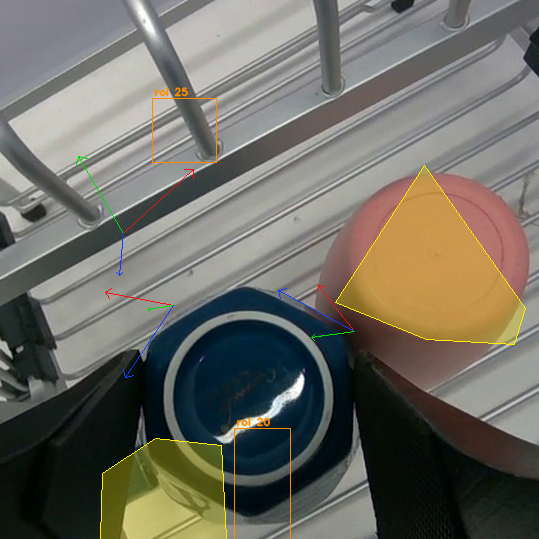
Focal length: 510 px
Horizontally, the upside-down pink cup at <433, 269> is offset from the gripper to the right.
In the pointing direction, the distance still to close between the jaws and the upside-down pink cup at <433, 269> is 1.8 cm.
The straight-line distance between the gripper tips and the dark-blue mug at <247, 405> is 2.1 cm.
